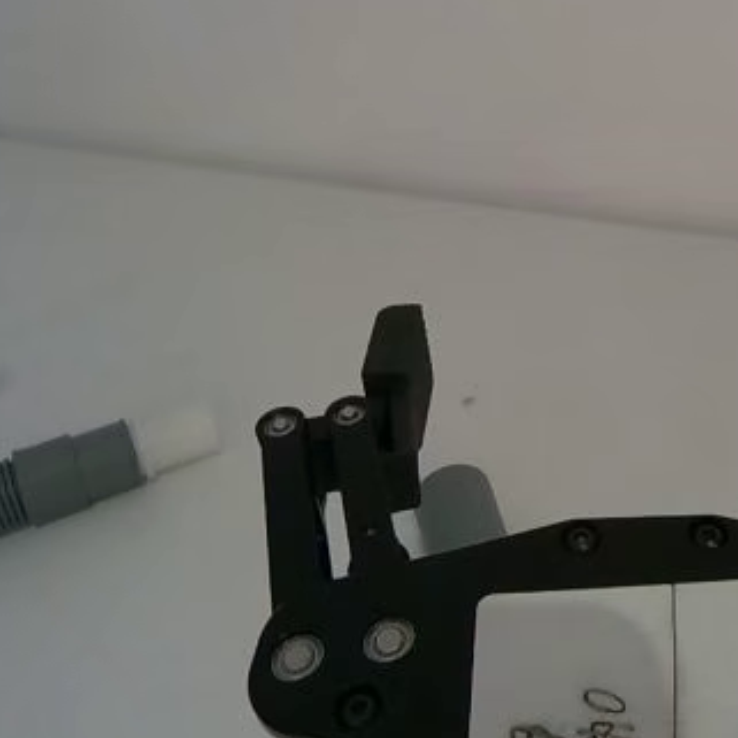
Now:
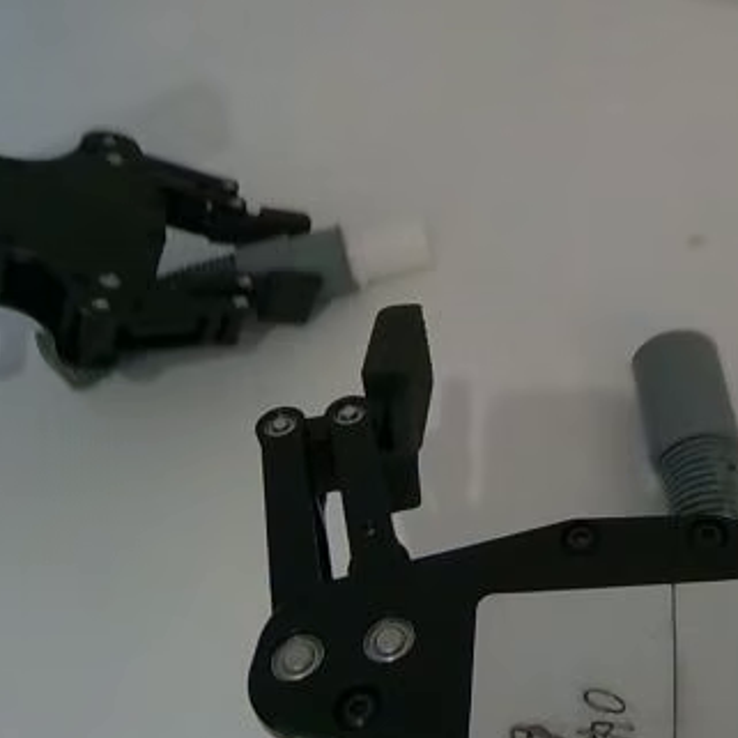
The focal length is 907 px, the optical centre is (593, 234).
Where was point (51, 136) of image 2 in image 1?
out of view
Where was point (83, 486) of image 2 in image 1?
out of view
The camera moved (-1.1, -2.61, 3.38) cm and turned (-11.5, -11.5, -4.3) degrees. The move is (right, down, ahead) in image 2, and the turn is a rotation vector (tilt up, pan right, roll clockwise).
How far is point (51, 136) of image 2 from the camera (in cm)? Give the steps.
Same point in image 1: out of view, so can't triangulate
Depth by eye ≈ 39.9 cm
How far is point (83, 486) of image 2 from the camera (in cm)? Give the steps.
Same point in image 1: out of view, so can't triangulate
Depth by eye ≈ 28.0 cm
